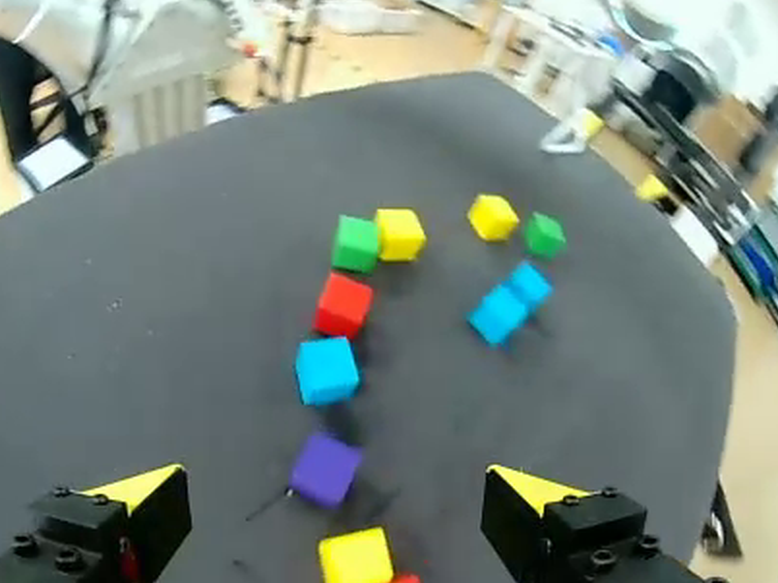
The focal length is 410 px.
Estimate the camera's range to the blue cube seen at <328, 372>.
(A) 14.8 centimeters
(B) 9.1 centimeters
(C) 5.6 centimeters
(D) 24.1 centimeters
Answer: D
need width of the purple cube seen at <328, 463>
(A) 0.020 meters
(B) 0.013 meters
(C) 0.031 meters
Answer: C
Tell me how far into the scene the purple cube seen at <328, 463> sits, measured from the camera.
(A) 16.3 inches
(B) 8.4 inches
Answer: B
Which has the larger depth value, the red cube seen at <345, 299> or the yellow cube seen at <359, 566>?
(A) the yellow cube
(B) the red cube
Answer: B
